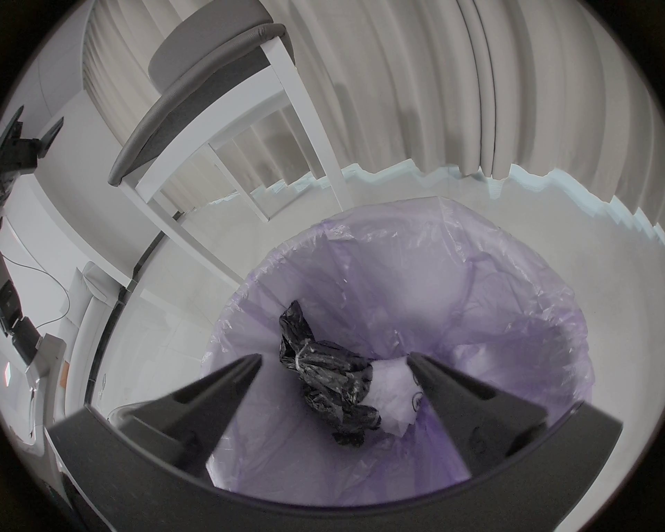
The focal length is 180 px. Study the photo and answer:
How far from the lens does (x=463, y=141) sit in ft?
1.119

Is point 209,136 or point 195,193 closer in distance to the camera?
point 209,136

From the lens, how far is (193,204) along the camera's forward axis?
5.369ft

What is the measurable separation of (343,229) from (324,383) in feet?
0.400

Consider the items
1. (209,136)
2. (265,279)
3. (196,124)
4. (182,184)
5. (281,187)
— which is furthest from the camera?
(182,184)

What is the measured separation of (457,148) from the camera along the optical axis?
1.250ft

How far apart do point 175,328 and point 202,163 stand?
3.807ft

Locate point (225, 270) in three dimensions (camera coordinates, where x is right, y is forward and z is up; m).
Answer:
(-0.258, 0.396, -0.010)

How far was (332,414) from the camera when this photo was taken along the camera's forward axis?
14.1 centimetres

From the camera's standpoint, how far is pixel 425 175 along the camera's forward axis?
0.511 metres

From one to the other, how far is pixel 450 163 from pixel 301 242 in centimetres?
59.1

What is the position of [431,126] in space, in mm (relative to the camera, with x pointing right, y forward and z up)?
(273, 375, 384)

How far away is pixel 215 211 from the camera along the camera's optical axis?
122.3 centimetres

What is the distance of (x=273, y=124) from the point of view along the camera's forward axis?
59.2cm

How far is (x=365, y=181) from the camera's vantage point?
0.613 metres

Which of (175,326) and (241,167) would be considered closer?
(175,326)

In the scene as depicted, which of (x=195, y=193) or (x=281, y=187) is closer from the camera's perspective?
(x=281, y=187)

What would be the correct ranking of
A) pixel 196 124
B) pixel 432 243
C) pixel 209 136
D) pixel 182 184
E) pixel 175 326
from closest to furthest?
pixel 432 243, pixel 196 124, pixel 209 136, pixel 175 326, pixel 182 184

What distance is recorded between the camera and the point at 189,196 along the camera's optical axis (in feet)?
4.900

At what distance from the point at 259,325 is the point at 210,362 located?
0.049m

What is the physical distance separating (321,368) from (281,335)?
4.8 centimetres

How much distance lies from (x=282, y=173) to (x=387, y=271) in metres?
0.796

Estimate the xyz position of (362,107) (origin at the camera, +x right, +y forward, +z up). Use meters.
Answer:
(0.089, 0.416, 0.467)
